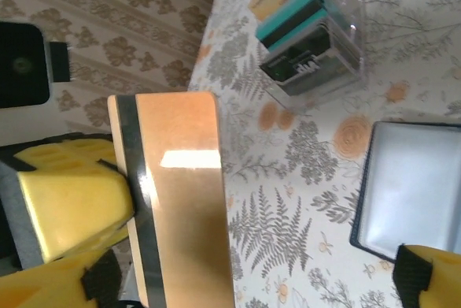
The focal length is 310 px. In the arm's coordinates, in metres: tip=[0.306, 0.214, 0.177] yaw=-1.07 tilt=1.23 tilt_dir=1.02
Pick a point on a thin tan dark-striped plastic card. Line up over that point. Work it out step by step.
Thin tan dark-striped plastic card: pixel (185, 208)
Spot straight below the gripper: (257, 262)
Offset right in the picture ≈ -0.007 m
Offset up in the picture ≈ 0.015 m
Picture right, in the arm's axes = (cos(yaw), sin(yaw)) = (cos(-1.07), sin(-1.07)) = (0.480, -0.877)
Picture up, in the arm's axes = (-sin(yaw), cos(yaw)) = (0.877, 0.480)
Move = offset right * picture right + offset up * picture up = -0.007 * (0.480, -0.877) + 0.015 * (0.877, 0.480) = (0.010, 0.013) m
New position = tip + move = (0.306, 0.214) + (0.010, 0.013) = (0.316, 0.227) m
Length of the move = sqrt(0.010^2 + 0.013^2) = 0.016 m
Lined up to begin with (within 0.02 m)? 0.016 < 0.02, so yes
